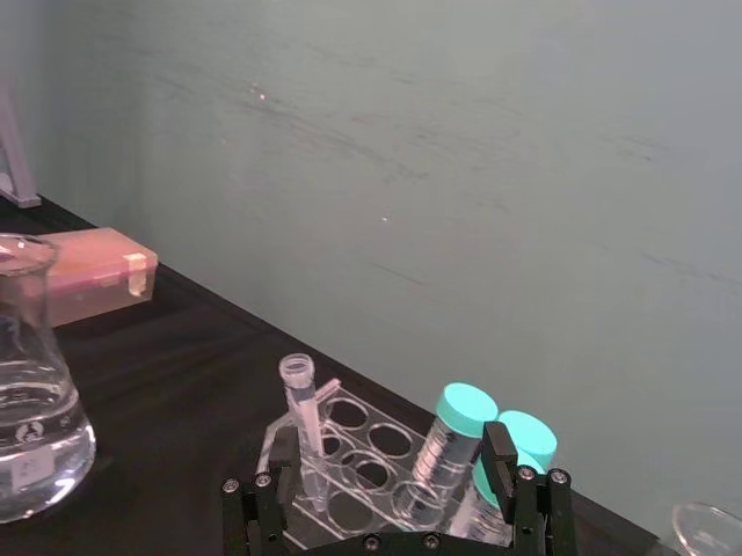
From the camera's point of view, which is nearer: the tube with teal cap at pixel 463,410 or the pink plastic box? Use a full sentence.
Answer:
Comparing the tube with teal cap at pixel 463,410 with the pink plastic box, the nearer to the camera is the tube with teal cap.
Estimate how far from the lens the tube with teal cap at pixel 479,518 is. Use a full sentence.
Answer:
The depth of the tube with teal cap at pixel 479,518 is 0.225 m.
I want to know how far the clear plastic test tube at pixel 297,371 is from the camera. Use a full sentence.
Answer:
Seen from the camera, the clear plastic test tube at pixel 297,371 lies at a depth of 0.250 m.
